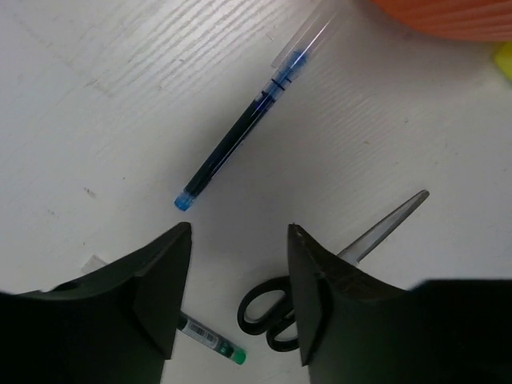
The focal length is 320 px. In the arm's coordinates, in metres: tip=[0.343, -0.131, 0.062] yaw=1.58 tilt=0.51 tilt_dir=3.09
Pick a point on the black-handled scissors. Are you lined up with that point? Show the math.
Black-handled scissors: pixel (278, 318)
Where the gripper would land: (239, 193)
Gap right in the picture ≈ 0.026 m
Gap up in the picture ≈ -0.098 m
Picture right, in the arm's axes = (cos(yaw), sin(yaw)) = (cos(1.58), sin(1.58)) = (-0.009, 1.000)
Picture up, in the arm's axes = (-sin(yaw), cos(yaw)) = (-1.000, -0.009)
Move = gap right × picture right + gap up × picture up = 0.026 × (-0.009, 1.000) + (-0.098) × (-1.000, -0.009) = (0.098, 0.027) m
New position = tip + move = (0.343, -0.131) + (0.098, 0.027) = (0.441, -0.104) m
Length of the move = √(0.098² + 0.027²) = 0.102 m
Lined up (within 0.02 m)? 0.102 ≥ 0.02, so no
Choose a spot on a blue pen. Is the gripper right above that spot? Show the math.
Blue pen: pixel (318, 27)
Where the gripper would land: (239, 193)
Gap right in the picture ≈ 0.042 m
Gap up in the picture ≈ 0.091 m
Picture right, in the arm's axes = (cos(yaw), sin(yaw)) = (cos(1.58), sin(1.58)) = (-0.009, 1.000)
Picture up, in the arm's axes = (-sin(yaw), cos(yaw)) = (-1.000, -0.009)
Move = gap right × picture right + gap up × picture up = 0.042 × (-0.009, 1.000) + 0.091 × (-1.000, -0.009) = (-0.091, 0.041) m
New position = tip + move = (0.343, -0.131) + (-0.091, 0.041) = (0.252, -0.090) m
Length of the move = √((-0.091)² + 0.041²) = 0.100 m
Lined up (within 0.02 m)? 0.100 ≥ 0.02, so no
